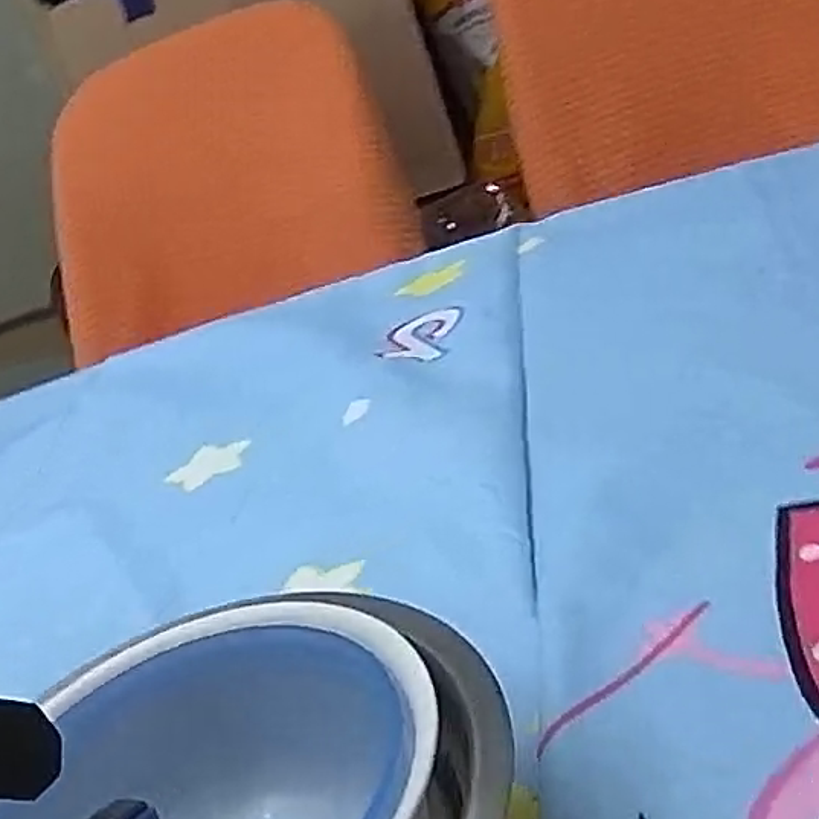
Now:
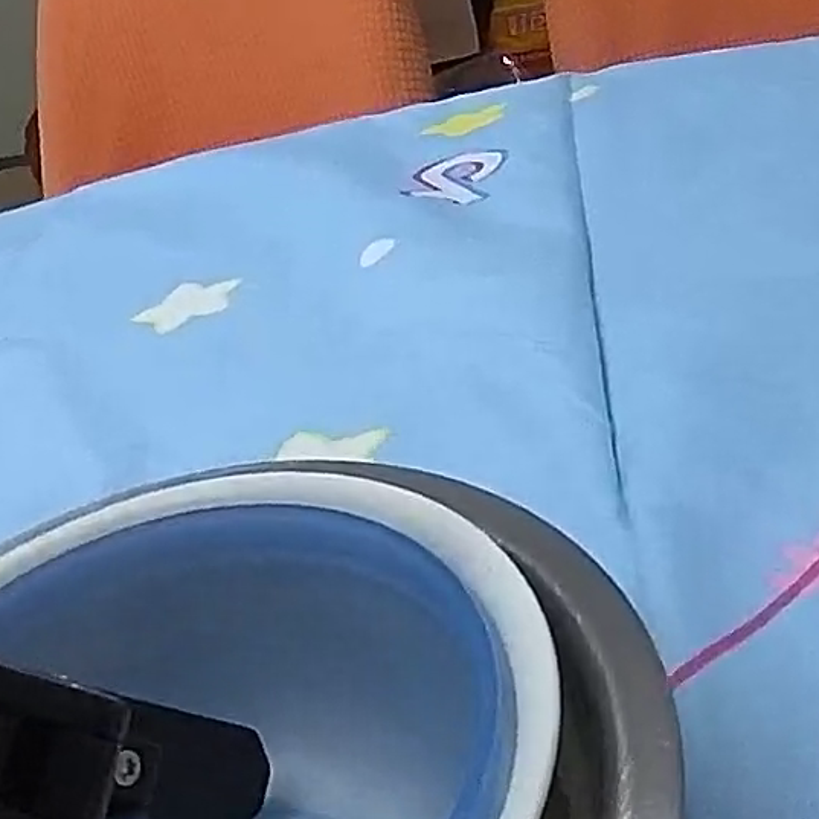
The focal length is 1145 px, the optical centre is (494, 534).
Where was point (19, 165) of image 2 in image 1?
[46, 318]
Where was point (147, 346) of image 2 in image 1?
[177, 503]
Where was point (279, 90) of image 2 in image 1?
[281, 242]
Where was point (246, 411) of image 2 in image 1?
[257, 553]
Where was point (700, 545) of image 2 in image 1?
[588, 629]
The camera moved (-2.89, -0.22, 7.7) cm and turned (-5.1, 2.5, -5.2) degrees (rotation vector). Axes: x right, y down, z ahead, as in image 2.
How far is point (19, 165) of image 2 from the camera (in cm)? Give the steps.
Match in image 1: (46, 318)
Lens distortion: too large to triangulate
Depth: about 148.1 cm
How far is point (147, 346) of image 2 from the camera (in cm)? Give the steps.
Match in image 1: (177, 503)
Lens distortion: too large to triangulate
Depth: about 35.0 cm
